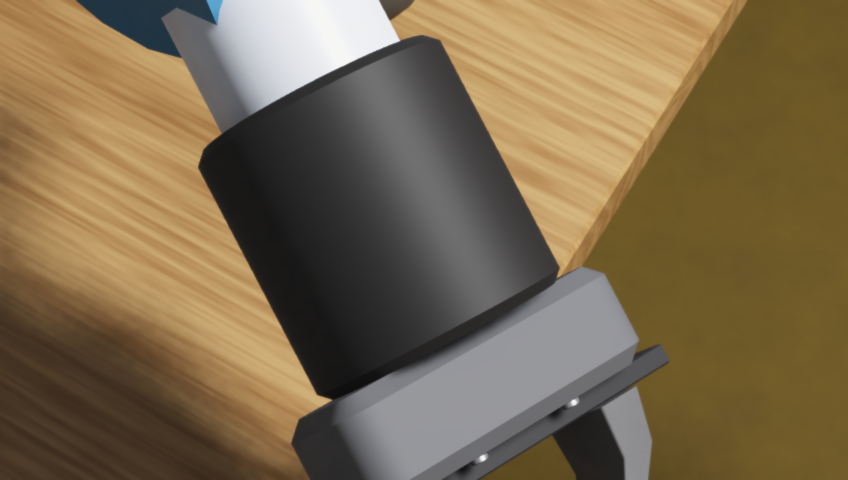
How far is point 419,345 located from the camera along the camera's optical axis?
510mm

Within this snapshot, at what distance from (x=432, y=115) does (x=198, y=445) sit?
19.1cm

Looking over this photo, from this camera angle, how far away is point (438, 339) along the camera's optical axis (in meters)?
0.51

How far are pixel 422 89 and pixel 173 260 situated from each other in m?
0.20

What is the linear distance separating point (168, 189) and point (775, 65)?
0.95 m

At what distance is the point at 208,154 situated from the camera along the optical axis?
52.8cm

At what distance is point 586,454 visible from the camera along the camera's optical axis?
1.845ft

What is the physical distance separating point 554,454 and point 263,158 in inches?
37.15

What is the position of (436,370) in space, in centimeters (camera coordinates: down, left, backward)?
(3.3, -0.3, -51.9)

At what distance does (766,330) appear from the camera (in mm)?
1478

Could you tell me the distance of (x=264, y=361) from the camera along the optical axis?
678 millimetres

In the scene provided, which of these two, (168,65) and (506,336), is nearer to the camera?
(506,336)

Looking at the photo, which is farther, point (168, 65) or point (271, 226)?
point (168, 65)

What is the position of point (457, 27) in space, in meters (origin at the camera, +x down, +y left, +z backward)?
(-0.077, -0.012, -0.738)

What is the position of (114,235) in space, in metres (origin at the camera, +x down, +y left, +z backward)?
(-0.002, 0.106, -0.699)

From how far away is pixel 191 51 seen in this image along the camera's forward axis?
534mm

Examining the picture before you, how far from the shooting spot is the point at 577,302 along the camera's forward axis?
548mm

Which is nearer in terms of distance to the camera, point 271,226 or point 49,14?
point 271,226

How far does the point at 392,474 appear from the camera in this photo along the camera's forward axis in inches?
19.92

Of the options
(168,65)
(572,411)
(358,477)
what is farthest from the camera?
(168,65)

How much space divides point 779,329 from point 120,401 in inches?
34.77

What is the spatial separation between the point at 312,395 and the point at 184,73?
13.4 centimetres

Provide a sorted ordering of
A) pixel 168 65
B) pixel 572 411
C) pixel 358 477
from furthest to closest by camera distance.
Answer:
pixel 168 65 → pixel 572 411 → pixel 358 477
